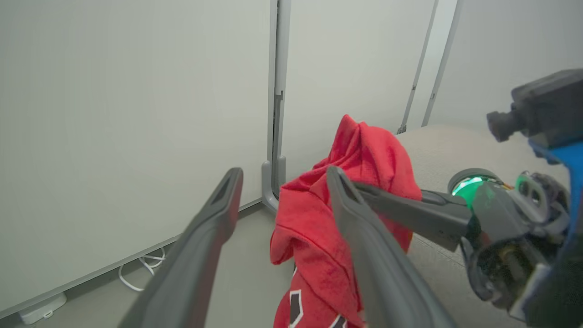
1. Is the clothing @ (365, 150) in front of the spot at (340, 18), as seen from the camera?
Yes
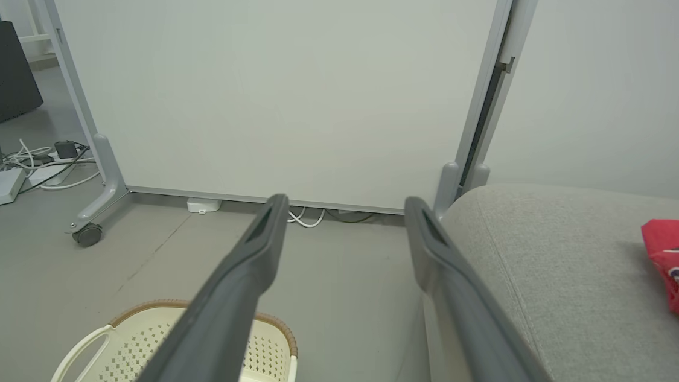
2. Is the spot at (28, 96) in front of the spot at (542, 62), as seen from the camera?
No
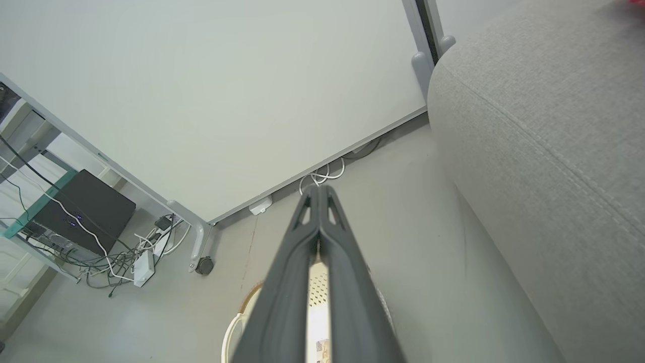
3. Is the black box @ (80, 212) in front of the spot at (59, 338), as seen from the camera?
No
